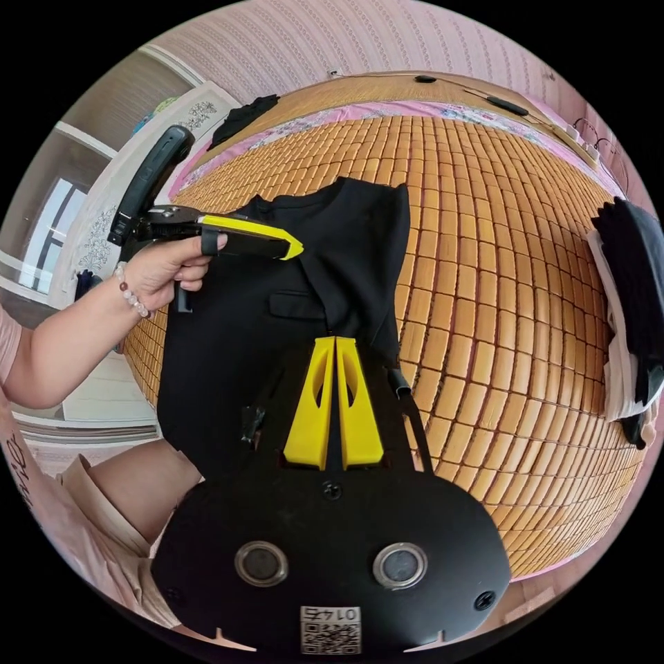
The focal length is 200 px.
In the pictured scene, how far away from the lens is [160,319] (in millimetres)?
421

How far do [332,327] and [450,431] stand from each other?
0.176m

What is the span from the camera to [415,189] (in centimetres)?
23.1

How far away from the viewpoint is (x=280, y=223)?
0.296m

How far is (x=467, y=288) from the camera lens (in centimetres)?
18.9

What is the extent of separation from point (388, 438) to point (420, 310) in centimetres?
17.5

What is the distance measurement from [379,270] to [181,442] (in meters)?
0.524

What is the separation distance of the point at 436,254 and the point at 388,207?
0.097 m

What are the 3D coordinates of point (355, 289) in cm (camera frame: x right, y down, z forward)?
(2.5, -5.9, 22.0)

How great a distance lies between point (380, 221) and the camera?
233 millimetres

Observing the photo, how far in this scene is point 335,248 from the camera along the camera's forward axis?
0.250m

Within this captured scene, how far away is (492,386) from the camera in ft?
0.527

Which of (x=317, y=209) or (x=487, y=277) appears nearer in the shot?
(x=487, y=277)

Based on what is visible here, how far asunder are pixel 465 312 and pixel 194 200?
3.115ft

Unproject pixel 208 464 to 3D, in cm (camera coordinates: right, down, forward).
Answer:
(-24.2, 23.8, 28.5)

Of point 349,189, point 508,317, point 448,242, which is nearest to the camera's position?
point 508,317

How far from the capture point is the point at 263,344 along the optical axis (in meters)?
0.262

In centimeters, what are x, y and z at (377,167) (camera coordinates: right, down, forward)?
(7.9, -31.2, 26.3)

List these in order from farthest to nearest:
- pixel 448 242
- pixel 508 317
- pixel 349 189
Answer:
pixel 349 189 > pixel 448 242 > pixel 508 317

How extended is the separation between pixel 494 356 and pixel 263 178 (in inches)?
23.44

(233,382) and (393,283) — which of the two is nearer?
(393,283)

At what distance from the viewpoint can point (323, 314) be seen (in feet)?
0.769

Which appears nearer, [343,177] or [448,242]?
[448,242]
